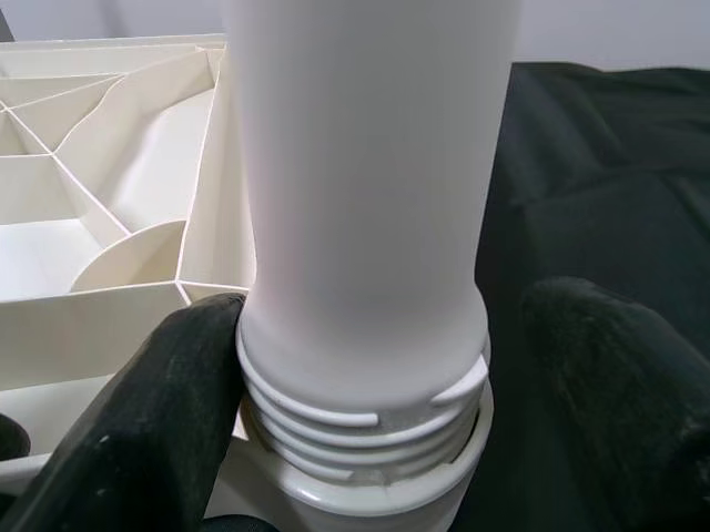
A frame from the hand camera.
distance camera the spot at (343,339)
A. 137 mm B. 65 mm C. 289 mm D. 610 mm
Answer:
B
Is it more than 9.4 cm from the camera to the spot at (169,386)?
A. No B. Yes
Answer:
A
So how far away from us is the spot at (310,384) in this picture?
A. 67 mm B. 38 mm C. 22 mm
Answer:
A
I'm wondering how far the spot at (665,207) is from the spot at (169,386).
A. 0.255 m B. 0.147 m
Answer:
A
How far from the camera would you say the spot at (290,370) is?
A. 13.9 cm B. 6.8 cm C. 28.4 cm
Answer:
B
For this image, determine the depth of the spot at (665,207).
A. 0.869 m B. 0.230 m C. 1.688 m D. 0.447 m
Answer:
B
